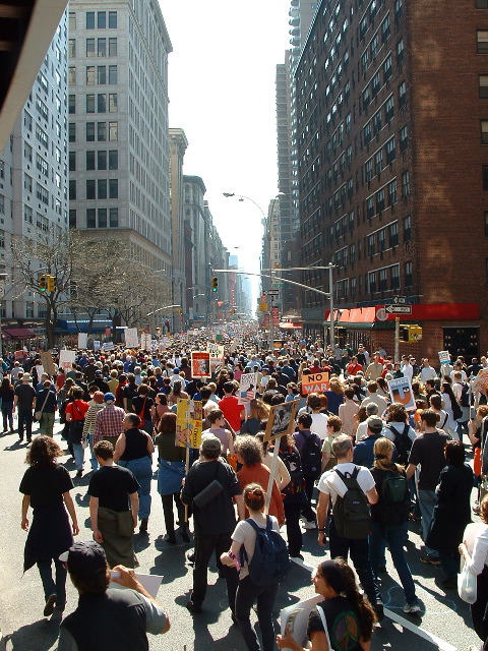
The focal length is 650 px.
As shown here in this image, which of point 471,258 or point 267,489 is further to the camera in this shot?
point 471,258

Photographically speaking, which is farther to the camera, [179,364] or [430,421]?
[179,364]

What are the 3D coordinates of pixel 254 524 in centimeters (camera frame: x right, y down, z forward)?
(9, 167, 543)

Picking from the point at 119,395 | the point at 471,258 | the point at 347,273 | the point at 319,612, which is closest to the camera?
the point at 319,612

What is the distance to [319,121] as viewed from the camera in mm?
74688

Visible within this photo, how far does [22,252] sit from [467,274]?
1192 inches

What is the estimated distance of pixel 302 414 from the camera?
917 centimetres

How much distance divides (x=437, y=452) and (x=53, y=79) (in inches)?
2792

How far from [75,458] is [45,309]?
53840 millimetres

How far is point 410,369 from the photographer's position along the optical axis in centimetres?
2105

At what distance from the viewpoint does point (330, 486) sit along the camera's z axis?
6355 millimetres

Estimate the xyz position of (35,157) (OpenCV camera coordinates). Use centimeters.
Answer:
(-1998, -1609, 6175)

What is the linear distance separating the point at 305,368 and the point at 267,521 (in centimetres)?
1341

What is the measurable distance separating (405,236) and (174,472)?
35294mm

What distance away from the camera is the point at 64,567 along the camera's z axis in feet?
21.1

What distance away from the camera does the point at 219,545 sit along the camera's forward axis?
6734mm

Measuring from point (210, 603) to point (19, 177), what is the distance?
183ft

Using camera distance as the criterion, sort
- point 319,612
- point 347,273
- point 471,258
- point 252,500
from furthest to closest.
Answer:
point 347,273, point 471,258, point 252,500, point 319,612

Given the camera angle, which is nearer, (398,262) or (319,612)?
(319,612)

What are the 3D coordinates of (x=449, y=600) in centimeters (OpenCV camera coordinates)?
(215, 287, 675)

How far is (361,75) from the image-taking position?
173 ft

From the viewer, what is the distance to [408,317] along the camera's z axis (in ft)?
124

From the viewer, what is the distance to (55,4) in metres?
4.59
